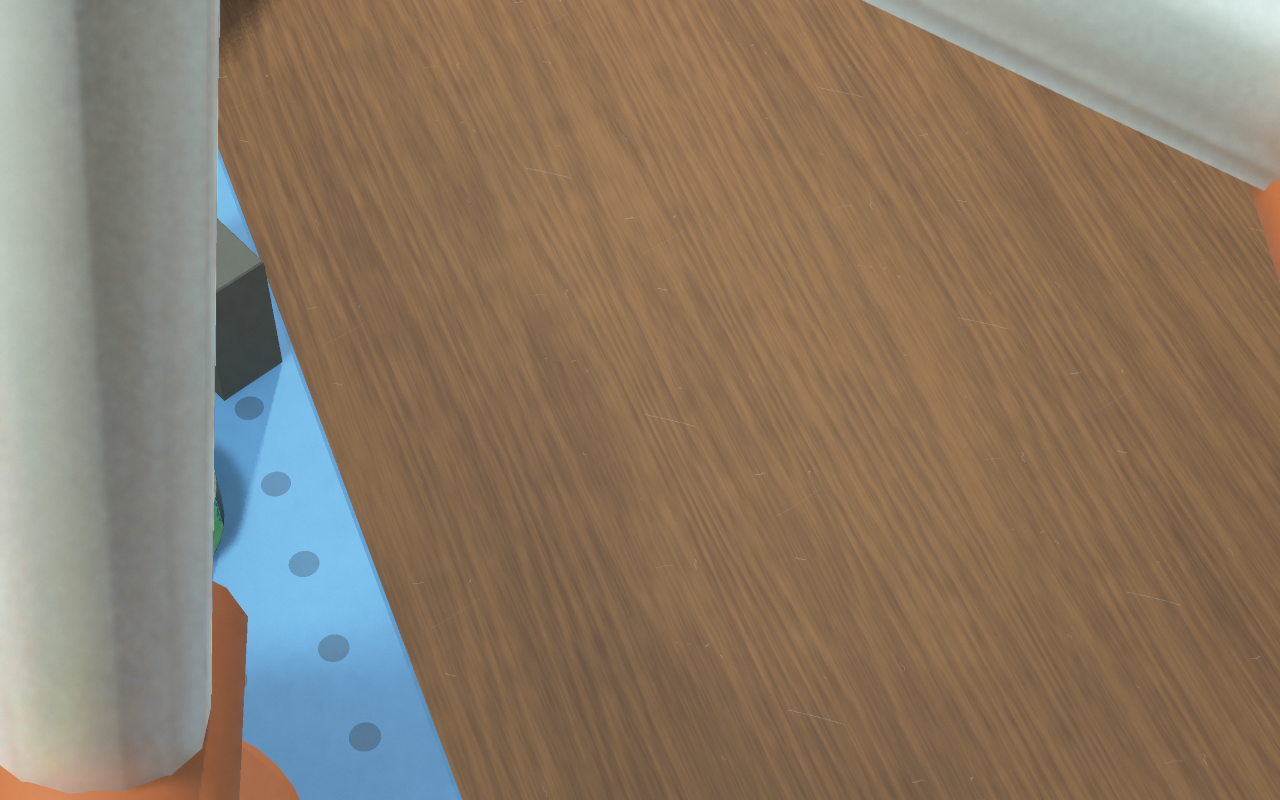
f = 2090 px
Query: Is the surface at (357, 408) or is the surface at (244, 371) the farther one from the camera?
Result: The surface at (357, 408)
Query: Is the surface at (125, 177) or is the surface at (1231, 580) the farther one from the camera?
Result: The surface at (1231, 580)
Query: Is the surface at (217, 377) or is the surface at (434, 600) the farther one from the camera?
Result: The surface at (434, 600)
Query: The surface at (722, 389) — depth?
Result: 1.75 m
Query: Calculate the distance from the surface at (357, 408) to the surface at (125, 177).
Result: 1.29 m
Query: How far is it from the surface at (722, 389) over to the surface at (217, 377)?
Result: 0.82 m
